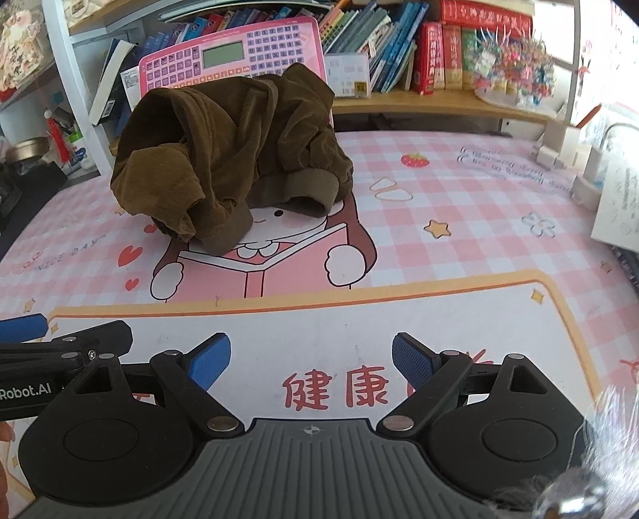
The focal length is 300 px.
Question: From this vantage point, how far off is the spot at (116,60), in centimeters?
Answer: 33.8

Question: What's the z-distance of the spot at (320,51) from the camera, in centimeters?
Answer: 37.3

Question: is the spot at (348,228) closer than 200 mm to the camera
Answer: no

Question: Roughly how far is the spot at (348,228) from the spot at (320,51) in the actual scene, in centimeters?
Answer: 31.6

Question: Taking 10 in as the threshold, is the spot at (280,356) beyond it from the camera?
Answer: no

